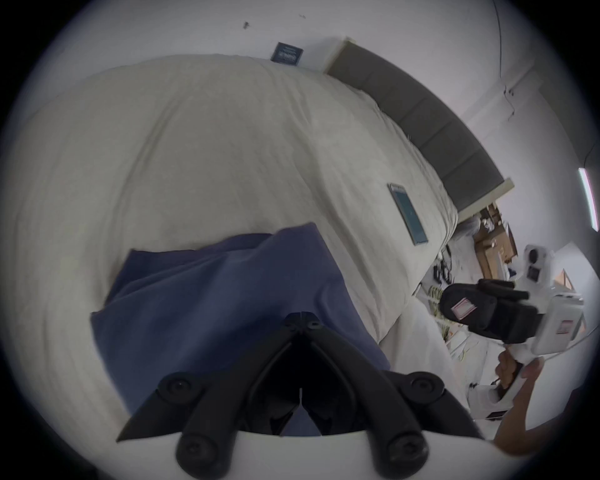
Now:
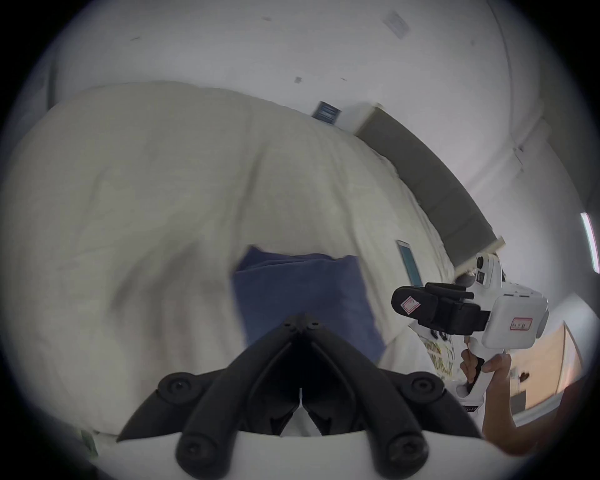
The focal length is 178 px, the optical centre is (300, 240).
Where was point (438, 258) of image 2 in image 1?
[440, 202]
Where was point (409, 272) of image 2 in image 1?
[407, 223]
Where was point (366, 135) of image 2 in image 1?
[337, 71]
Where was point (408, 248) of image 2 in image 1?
[403, 192]
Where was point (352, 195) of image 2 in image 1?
[318, 131]
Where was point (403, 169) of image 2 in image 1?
[386, 103]
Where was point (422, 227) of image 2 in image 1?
[417, 166]
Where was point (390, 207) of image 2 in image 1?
[375, 144]
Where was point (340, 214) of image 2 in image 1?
[299, 158]
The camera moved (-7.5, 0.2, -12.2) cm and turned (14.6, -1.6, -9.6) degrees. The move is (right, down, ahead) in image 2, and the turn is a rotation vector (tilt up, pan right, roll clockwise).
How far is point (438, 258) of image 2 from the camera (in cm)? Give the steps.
In image 1: (440, 202)
Lens distortion: too large to triangulate
Estimated depth: about 64.5 cm
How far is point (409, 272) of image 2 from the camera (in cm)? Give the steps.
In image 1: (407, 223)
Lens distortion: too large to triangulate
Estimated depth: about 47.3 cm
